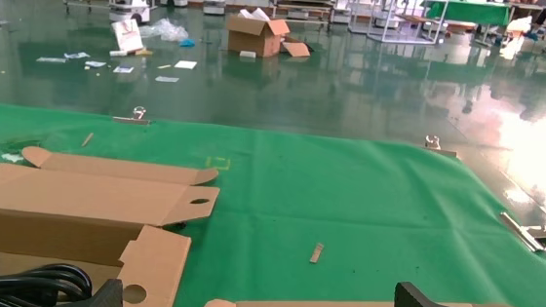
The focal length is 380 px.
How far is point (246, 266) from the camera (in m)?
0.418
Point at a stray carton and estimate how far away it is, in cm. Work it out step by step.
Pixel: (256, 36)
Edges: (229, 34), (281, 39)
Size in pixels = sqrt((281 - 229)**2 + (39 - 34)**2) = 52 px
Real size ~ 56.8 cm
Depth = focal length * real size / size in pixels = 380 * 56.8 / 52 = 415.1 cm
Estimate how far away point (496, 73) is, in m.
4.218
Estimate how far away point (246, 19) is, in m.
4.013
